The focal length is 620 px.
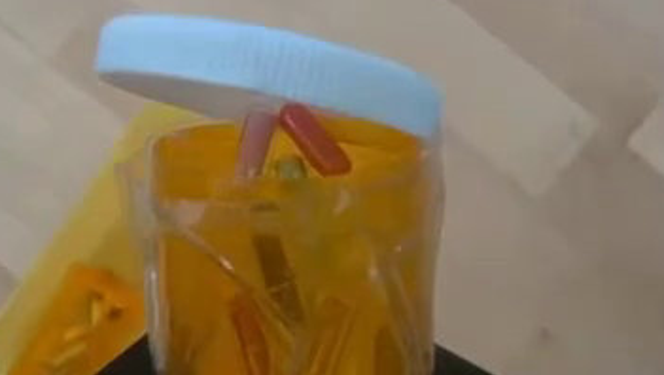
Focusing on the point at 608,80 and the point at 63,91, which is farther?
the point at 608,80

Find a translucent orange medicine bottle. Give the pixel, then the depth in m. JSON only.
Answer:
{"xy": [282, 341], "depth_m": 0.075}

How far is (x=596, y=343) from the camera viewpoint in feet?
1.061

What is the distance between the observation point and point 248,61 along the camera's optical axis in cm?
8.0

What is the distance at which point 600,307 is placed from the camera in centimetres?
32.4

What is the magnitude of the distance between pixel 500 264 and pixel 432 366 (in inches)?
9.42

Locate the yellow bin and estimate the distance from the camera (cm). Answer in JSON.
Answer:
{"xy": [36, 311], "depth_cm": 23.2}

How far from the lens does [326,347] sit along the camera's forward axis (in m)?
0.076

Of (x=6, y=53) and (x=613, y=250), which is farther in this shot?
(x=613, y=250)

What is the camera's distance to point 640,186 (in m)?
0.323

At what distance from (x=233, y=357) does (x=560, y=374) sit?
0.285 m

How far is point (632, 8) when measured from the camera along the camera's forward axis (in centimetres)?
31.9

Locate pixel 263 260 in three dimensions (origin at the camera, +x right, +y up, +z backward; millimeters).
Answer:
(-9, -9, -76)

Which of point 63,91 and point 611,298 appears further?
point 611,298

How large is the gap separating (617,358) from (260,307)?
11.79 inches

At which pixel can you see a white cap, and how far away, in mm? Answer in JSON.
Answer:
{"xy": [271, 72], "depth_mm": 80}

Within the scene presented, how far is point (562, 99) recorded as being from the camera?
12.66 inches

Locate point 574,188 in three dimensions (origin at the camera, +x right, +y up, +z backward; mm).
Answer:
(116, -2, -322)

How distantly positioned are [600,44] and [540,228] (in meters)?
0.089

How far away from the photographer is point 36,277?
0.227 metres
